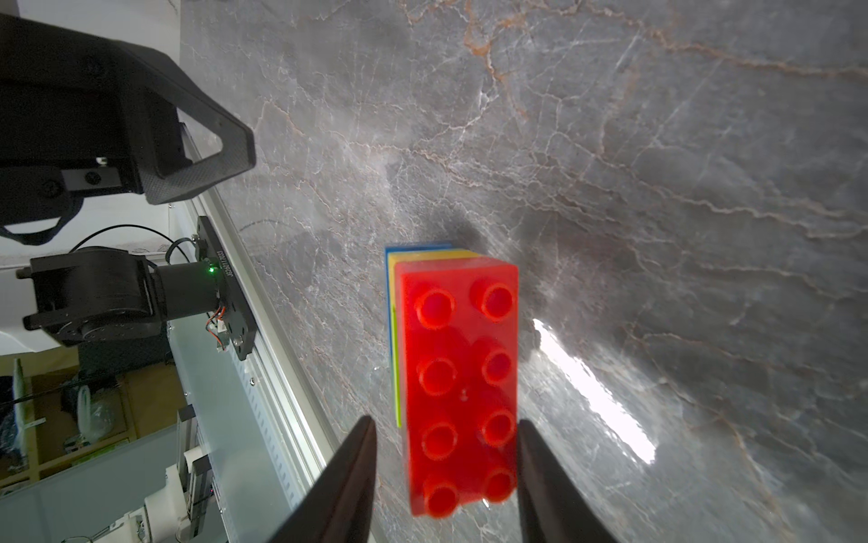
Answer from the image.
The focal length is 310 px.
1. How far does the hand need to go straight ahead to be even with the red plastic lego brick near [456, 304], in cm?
0.7 cm
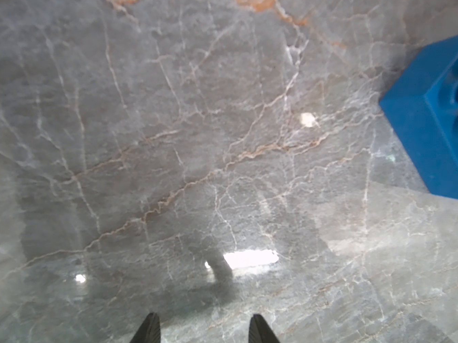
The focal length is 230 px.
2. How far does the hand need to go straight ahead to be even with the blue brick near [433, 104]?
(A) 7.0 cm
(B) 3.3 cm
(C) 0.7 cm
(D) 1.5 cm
B
